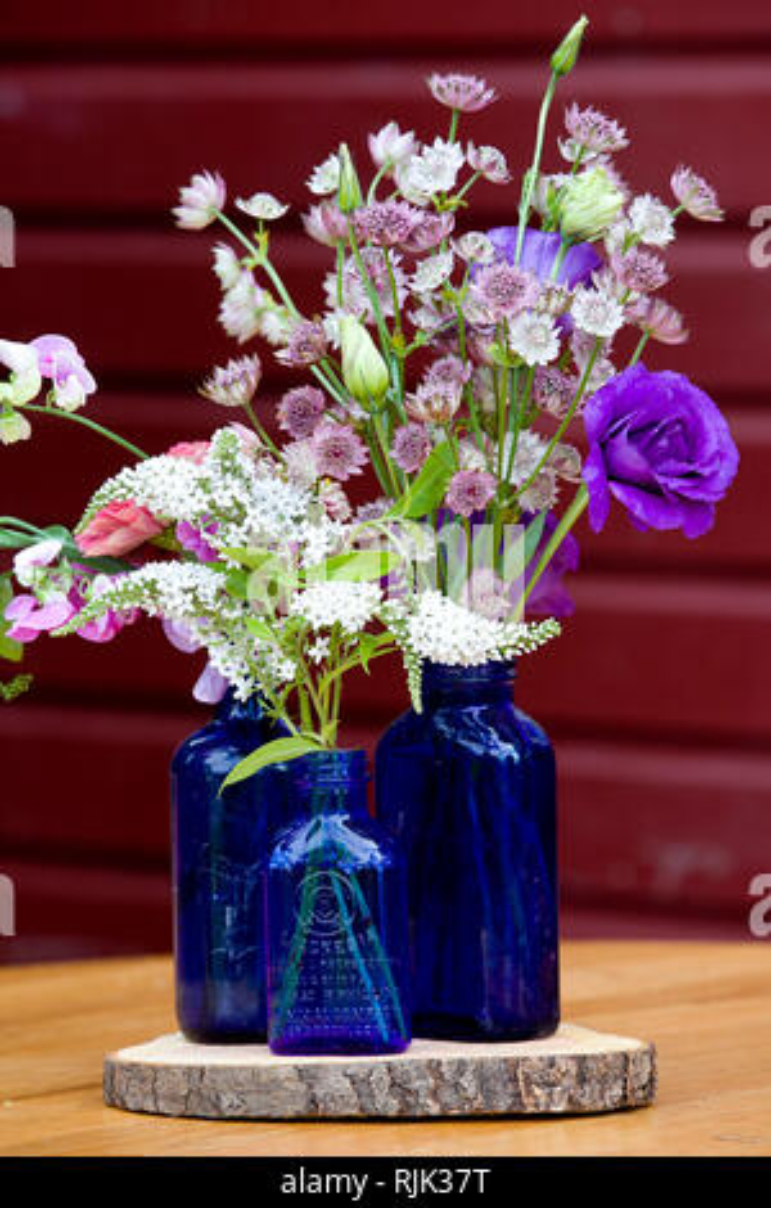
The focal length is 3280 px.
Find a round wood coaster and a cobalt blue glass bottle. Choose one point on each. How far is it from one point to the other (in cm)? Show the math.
Round wood coaster: at (384, 1080), depth ≈ 140.4 cm
Cobalt blue glass bottle: at (476, 857), depth ≈ 144.8 cm
Difference in the image plane ≈ 10.1 cm
Depth difference = 144.8 − 140.4 = 4.4 cm
Total distance = √(difference in the image plane² + depth difference²) = √(10.1² + 4.4²) = 11.0 cm
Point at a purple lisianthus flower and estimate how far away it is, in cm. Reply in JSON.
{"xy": [656, 453], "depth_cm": 141.6}
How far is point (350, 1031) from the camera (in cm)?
142.3
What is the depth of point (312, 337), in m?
1.455
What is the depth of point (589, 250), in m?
1.469
